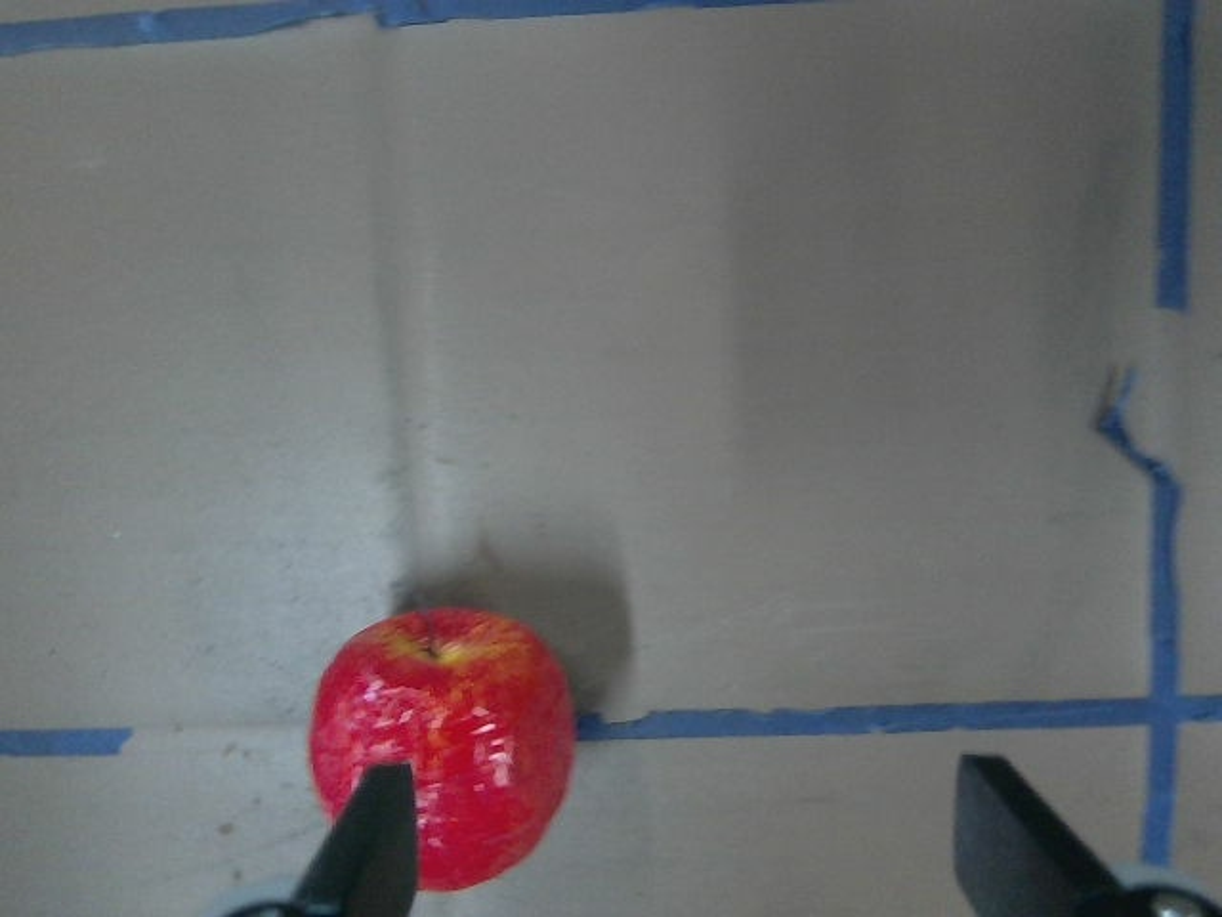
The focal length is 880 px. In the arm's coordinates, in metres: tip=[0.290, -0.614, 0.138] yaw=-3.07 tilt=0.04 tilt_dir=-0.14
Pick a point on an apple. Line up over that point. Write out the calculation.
Apple: at (455, 692)
Spot straight below the gripper: (669, 596)
Error right in the image ≈ -0.059 m
Error up in the image ≈ -0.010 m
Image right, in the arm's axes = (cos(yaw), sin(yaw)) = (cos(-3.07), sin(-3.07)) = (-0.997, -0.072)
Image up, in the arm's axes = (-sin(yaw), cos(yaw)) = (0.072, -0.997)
Move = error right × image right + error up × image up = -0.059 × (-0.997, -0.072) + (-0.010) × (0.072, -0.997) = (0.058, 0.014) m
New position = tip + move = (0.290, -0.614) + (0.058, 0.014) = (0.348, -0.600) m
Length of the move = √(0.058² + 0.014²) = 0.060 m
Already lined up (within 0.02 m)? 0.060 ≥ 0.02, so no
